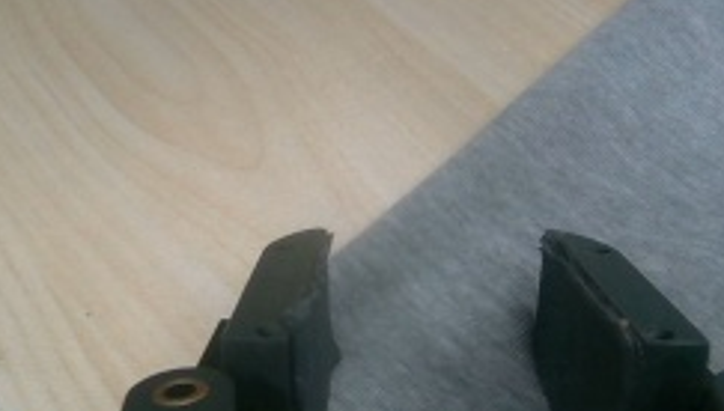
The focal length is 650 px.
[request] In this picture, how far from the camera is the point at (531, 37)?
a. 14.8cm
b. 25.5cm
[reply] a.
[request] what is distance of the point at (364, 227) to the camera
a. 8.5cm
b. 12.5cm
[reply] b.
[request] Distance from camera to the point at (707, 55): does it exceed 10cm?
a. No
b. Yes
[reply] b.
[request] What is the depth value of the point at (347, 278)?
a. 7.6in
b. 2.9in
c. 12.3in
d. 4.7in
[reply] d.
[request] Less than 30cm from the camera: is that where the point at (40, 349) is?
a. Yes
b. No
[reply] a.
